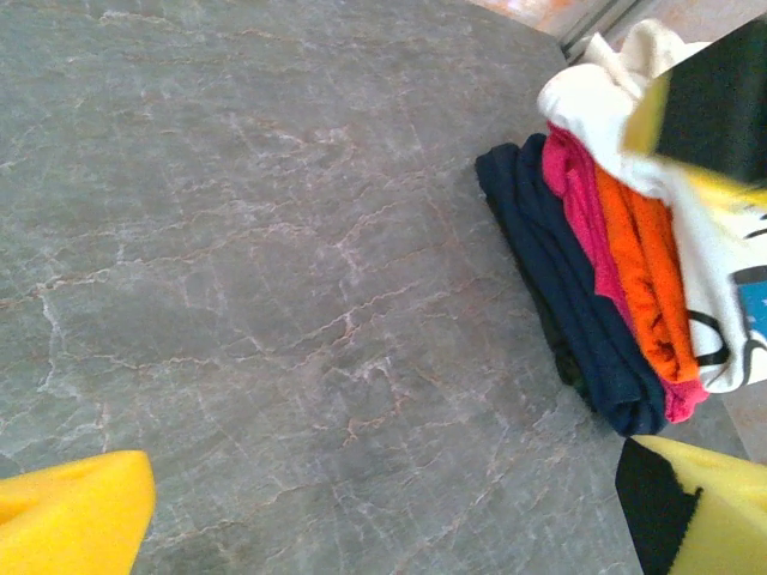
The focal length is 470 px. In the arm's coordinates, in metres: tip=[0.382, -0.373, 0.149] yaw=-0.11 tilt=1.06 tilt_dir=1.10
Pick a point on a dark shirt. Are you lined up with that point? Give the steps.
Dark shirt: at (563, 288)
Going straight down, the gripper lands at: (219, 504)
Error right in the picture: about 0.198 m
Error up in the picture: about 0.138 m
Picture right, in the arm's axes = (cos(yaw), sin(yaw)) = (cos(-0.11), sin(-0.11)) = (0.994, -0.110)
Picture up, in the arm's axes = (-sin(yaw), cos(yaw)) = (0.110, 0.994)
Move = error right * picture right + error up * picture up = 0.198 * (0.994, -0.110) + 0.138 * (0.110, 0.994) = (0.212, 0.115) m
Target = tip + move = (0.382, -0.373) + (0.212, 0.115) = (0.594, -0.258) m
Length of the move = sqrt(0.212^2 + 0.115^2) = 0.241 m
Lined up (within 0.02 m)? 0.241 >= 0.02, so no
